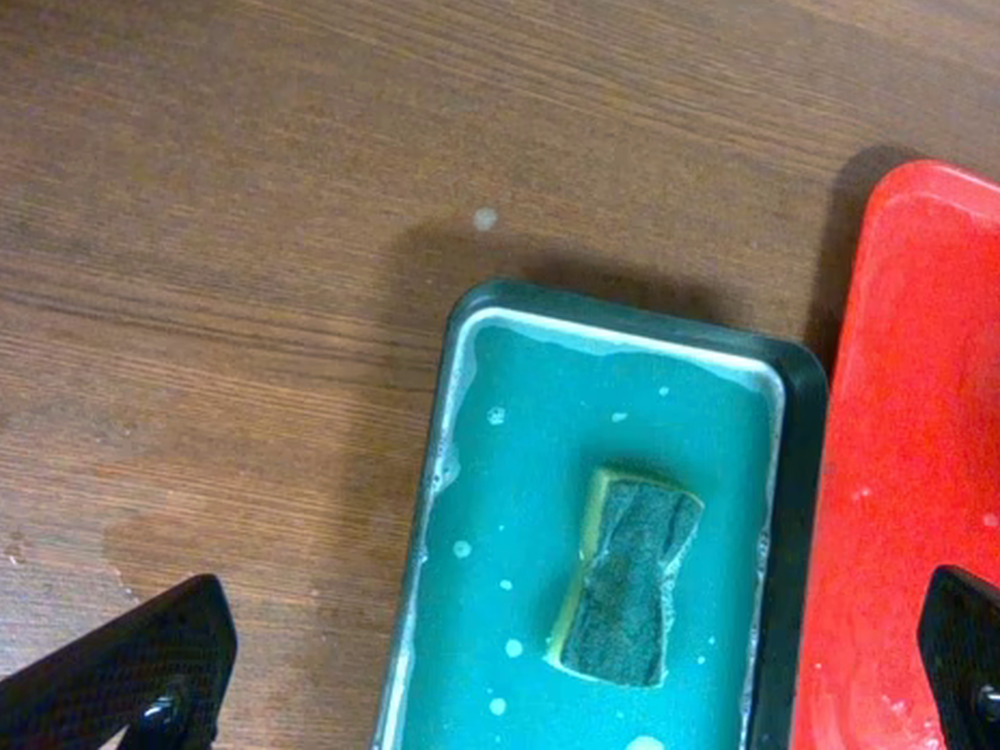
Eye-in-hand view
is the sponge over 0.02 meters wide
Yes.

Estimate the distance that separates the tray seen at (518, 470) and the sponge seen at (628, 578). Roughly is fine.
0.07 meters.

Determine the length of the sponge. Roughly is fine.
0.10 meters.

